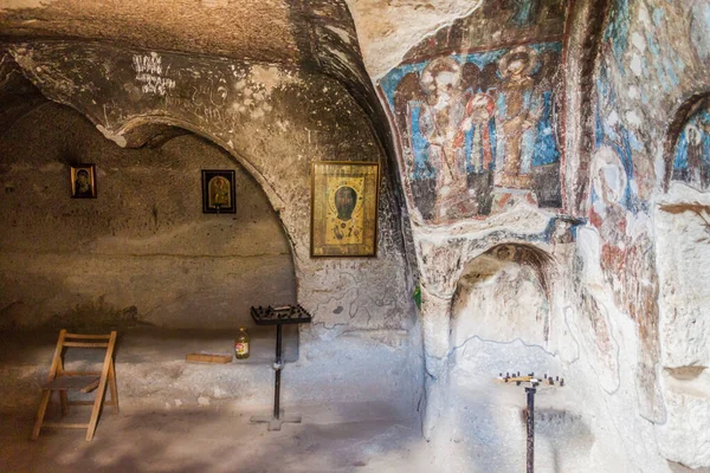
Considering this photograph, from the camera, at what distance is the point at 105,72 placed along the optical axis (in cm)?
463

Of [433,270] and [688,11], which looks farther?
[433,270]

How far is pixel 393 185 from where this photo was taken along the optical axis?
500 centimetres

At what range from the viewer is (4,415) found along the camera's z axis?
4.88 m

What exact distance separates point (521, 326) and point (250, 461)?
2.18 m

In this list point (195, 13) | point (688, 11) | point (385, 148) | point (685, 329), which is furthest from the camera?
point (385, 148)

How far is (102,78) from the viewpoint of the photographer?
4645mm

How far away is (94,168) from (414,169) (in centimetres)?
347

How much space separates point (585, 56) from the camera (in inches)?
137

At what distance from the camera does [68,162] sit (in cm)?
586

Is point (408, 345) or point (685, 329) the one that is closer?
point (685, 329)

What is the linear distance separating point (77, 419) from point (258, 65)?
315 cm

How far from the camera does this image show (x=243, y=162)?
4875 millimetres

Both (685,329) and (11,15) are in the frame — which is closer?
(685,329)

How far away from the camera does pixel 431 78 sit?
372 centimetres

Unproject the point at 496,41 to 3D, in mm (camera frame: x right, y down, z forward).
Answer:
(817, -1124, 3529)

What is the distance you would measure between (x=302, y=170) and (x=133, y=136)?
138 centimetres

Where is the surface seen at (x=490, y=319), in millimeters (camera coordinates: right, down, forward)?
(1006, 619, 4535)

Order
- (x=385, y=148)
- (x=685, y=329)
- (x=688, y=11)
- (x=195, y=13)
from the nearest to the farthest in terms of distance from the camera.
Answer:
(x=688, y=11) → (x=685, y=329) → (x=195, y=13) → (x=385, y=148)

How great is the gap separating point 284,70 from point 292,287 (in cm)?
227

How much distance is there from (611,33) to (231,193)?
12.6 feet

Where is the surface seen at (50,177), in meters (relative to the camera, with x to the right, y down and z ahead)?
(-2.93, -0.56, 5.87)

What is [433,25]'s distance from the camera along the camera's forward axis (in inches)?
137
